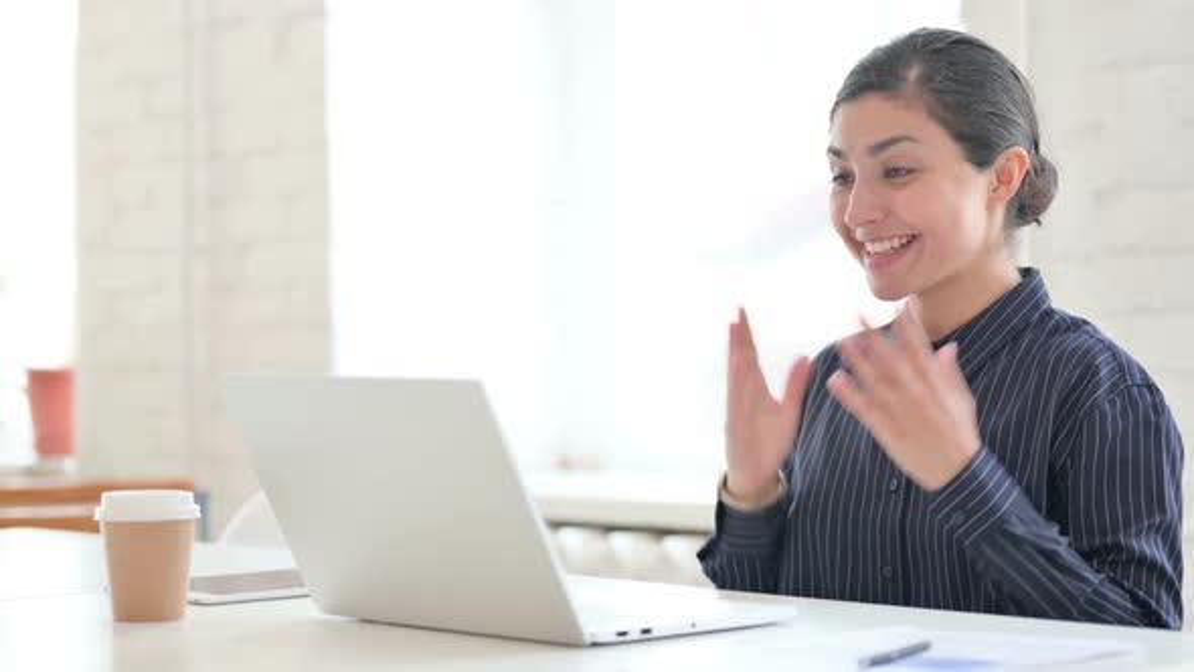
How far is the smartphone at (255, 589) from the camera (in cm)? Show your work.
Opposite edges: (188, 592), (304, 582)
Physical size parallel to the image plane ~ 10.6 cm
Apparent size = sqrt((304 - 188)**2 + (592 - 582)**2) = 116 px
Focal length ~ 3050 px
Depth = focal length * physical size / apparent size = 3050 * 10.6 / 116 = 278.7 cm
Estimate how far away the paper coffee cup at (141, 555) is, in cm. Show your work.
Opposite edges: (147, 489), (147, 622)
Physical size parallel to the image plane ~ 11.2 cm
Apparent size = 622 - 489 = 133 px
Depth = focal length * physical size / apparent size = 3050 * 11.2 / 133 = 256.8 cm
